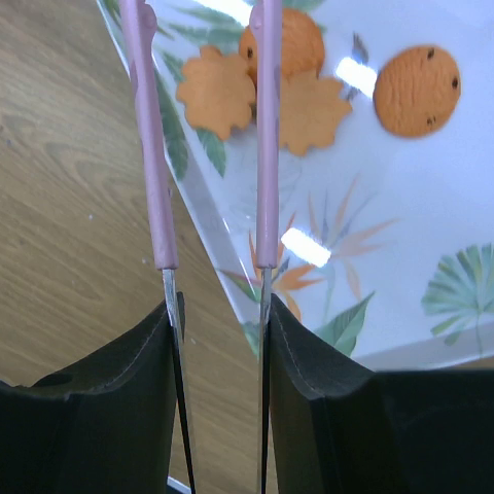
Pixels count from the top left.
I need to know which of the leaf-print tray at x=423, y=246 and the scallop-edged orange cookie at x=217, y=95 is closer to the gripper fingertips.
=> the scallop-edged orange cookie
